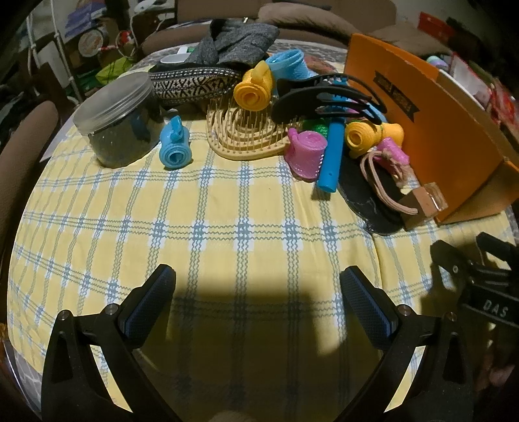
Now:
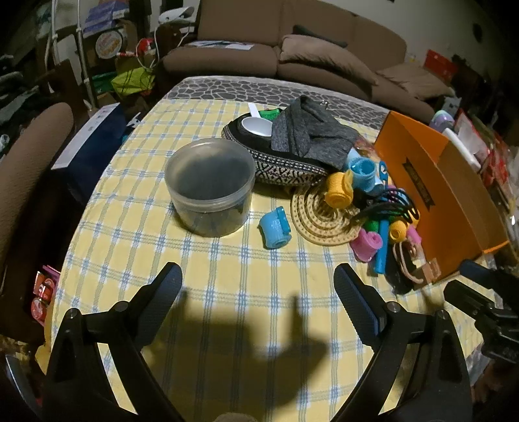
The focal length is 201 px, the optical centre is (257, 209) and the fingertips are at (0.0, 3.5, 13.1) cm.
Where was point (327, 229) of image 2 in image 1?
[247, 140]
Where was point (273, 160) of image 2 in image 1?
[172, 74]
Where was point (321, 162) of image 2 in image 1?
[226, 62]
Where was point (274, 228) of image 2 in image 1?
[166, 140]
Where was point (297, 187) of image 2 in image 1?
[211, 101]
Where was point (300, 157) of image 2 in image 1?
[203, 65]
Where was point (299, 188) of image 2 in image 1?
[214, 102]
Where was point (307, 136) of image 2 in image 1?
[214, 45]
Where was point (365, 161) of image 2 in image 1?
[289, 53]
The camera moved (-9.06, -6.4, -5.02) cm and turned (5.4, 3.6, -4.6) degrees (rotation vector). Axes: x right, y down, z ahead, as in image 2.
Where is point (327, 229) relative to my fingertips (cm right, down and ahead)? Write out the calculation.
Match in image 1: (247, 140)
Lens distortion: small
Corrected for the turn = (247, 140) rotated by (-5.4, -3.6, 4.6) degrees = (239, 159)
Shift in x = 239 - 327 = -88 px
Pixels from centre = 239 - 257 = -18 px
Depth = (focal length · move right - pixels from centre · move ahead) / shift = (201 · (-9.06) - (-18) · (-5.02)) / (-88) = (-1821.06 - 90.36) / (-88) = -1911.42 / (-88) = 21.7 cm
Right of the camera ≈ 7.8 cm
Down from the camera ≈ 2.3 cm
From the fingertips = (right, down, depth) - fingertips = (7.8, 2.3, 21.7) - (0.0, 3.5, 13.1) = (7.8, -1.2, 8.6) cm
Between the fingers? no
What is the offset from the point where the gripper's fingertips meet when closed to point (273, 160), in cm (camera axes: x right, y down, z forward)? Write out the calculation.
Match in image 1: (172, 74)
Lens distortion: too large to triangulate
Depth by eye ≈ 19.4 cm
Right of the camera = (x - centre x) · depth / focal length = (273 - 257) · 19.4 / 201 = 1.5 cm
Down from the camera = (y - centre y) · depth / focal length = (160 - 209) · 19.4 / 201 = -4.7 cm
From the fingertips = (right, down, depth) - fingertips = (1.5, -4.7, 19.4) - (0.0, 3.5, 13.1) = (1.5, -8.2, 6.3) cm
Between the fingers? no
